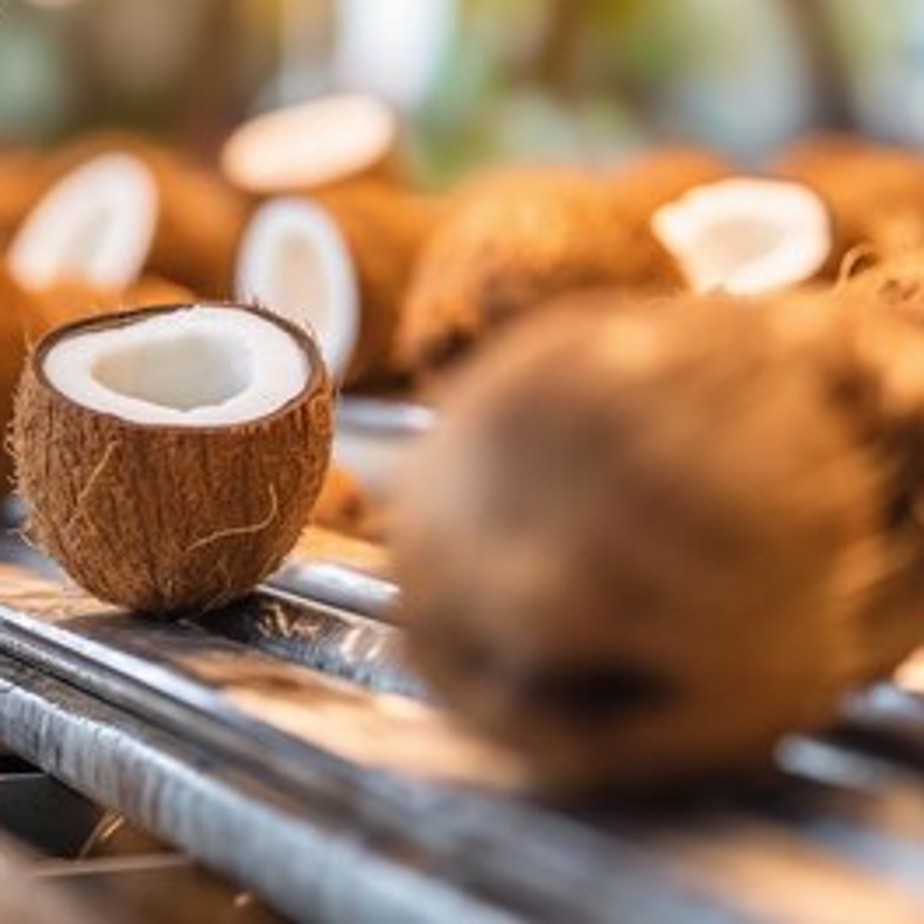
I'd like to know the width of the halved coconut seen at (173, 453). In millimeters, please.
Approx. 101 millimeters.
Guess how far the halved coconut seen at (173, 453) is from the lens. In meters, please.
Approx. 1.155 meters.
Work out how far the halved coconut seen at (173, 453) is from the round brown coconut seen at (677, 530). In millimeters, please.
Approx. 312 millimeters.
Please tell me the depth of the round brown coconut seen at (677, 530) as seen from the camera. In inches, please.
Approx. 34.1 inches.
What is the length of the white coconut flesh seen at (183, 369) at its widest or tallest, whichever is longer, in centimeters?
Approx. 8.3 centimeters.
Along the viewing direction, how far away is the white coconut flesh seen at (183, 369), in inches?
Approx. 47.9 inches.
